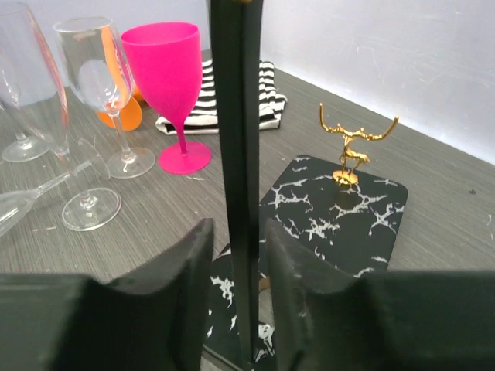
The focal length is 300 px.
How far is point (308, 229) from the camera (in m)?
0.303
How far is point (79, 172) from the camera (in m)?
0.412
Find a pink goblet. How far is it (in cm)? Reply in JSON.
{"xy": [164, 49], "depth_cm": 29.4}
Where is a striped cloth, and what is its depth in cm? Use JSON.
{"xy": [202, 121], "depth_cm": 47.2}
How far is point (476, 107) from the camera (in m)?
0.414
